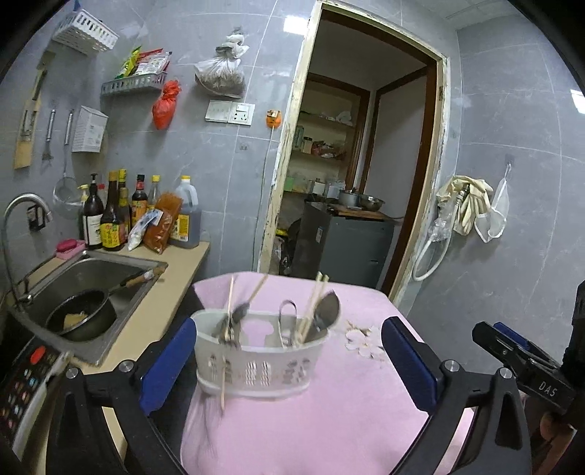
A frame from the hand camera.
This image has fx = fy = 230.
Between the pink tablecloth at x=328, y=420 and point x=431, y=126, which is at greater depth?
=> Point x=431, y=126.
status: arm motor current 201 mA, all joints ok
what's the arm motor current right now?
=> the arm motor current is 201 mA.
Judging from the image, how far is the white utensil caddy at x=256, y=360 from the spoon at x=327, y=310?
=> About 0.117m apart.
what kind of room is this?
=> a kitchen with grey tiled walls
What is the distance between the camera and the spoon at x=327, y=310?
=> The spoon at x=327, y=310 sits about 0.303m away.
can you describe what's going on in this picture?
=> a gripper with black and blue fingers is facing a white caddy full of utensils, with a sink and bottles off to the left.
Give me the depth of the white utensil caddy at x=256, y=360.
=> It's 0.258m away.
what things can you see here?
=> utensils in a caddy, sink, pan, bottles, baskets, doorway
